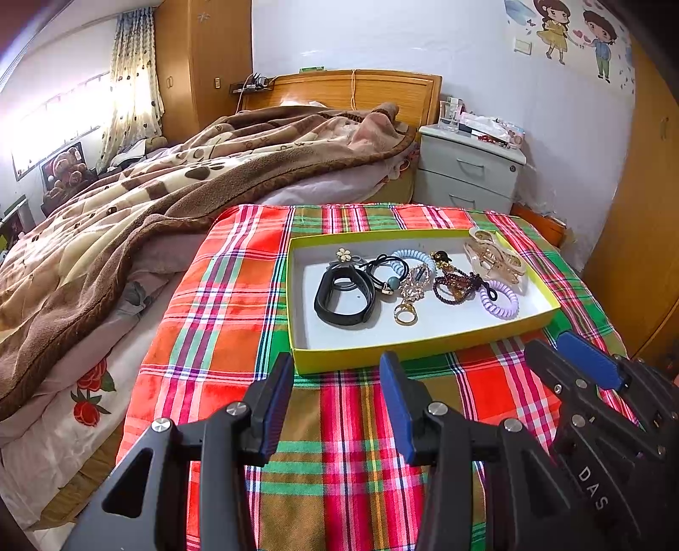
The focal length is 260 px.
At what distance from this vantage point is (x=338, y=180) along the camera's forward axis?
608 mm

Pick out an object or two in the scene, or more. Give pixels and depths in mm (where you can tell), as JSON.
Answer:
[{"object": "gold ring", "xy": [405, 316]}, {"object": "wooden wardrobe", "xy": [637, 254]}, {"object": "dark bead bracelet", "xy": [456, 286]}, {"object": "brown blanket", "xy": [149, 199]}, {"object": "shallow yellow tray", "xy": [425, 346], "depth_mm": 187}, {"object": "black band", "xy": [345, 298]}]

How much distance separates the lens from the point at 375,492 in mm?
132

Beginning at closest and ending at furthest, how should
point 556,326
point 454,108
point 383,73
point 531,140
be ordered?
point 556,326, point 454,108, point 531,140, point 383,73

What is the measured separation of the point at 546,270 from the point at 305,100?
163.4 centimetres

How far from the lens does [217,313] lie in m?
0.241

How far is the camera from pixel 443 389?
183 mm

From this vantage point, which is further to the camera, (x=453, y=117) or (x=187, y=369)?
(x=453, y=117)

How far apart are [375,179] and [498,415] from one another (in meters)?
0.691

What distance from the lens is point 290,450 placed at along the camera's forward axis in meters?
0.153

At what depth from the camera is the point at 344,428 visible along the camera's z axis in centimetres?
16.6

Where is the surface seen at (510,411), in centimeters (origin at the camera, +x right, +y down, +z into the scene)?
(14.5, 9.9, 16.3)

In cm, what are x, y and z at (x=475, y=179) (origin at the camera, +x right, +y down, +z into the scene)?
(49.8, -40.1, 77.5)

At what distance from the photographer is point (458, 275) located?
284 millimetres

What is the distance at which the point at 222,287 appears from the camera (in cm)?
26.8

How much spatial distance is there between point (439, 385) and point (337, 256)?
18.0 centimetres

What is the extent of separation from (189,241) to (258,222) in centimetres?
16.1

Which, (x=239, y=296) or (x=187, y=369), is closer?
(x=187, y=369)
